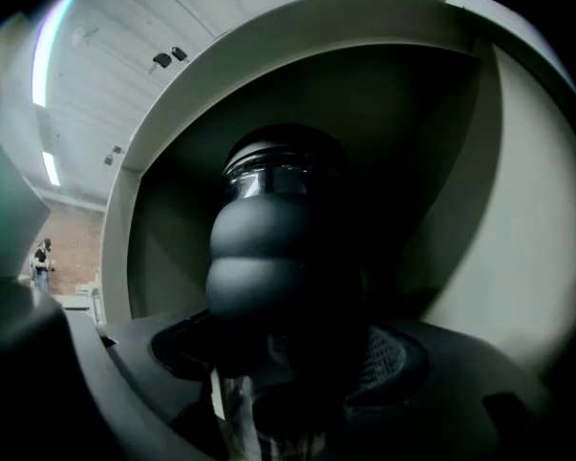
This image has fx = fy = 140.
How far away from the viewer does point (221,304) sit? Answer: About 73 mm
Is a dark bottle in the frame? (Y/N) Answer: Y
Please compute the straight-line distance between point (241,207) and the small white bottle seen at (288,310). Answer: Not in the image
